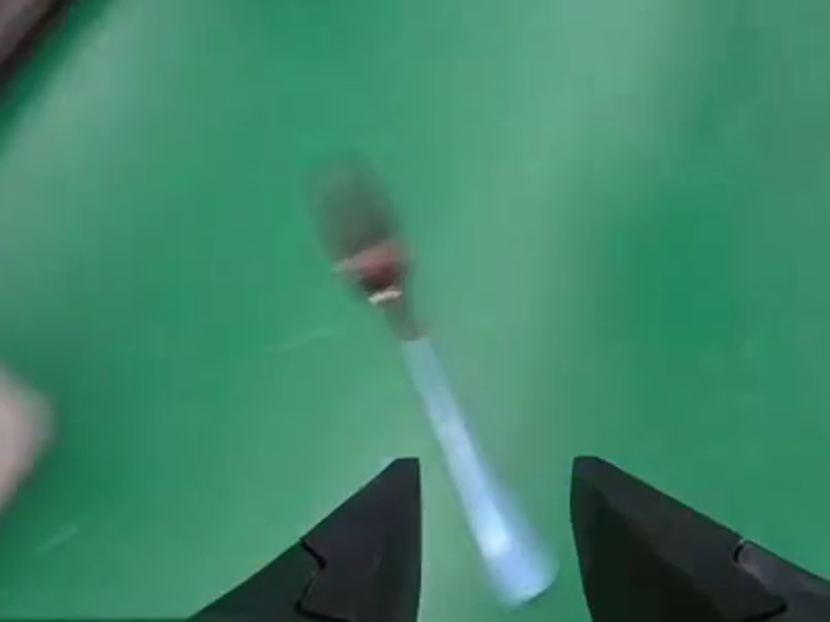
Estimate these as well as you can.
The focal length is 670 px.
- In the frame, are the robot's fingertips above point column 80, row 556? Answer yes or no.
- yes
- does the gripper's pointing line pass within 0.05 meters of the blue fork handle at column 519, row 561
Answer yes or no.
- no
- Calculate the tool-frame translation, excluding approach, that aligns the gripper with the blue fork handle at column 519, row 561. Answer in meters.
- right: 0.02 meters, down: 0.09 meters
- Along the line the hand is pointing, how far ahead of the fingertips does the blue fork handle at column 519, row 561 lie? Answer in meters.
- 0.11 meters
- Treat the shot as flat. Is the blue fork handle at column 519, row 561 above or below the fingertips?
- below
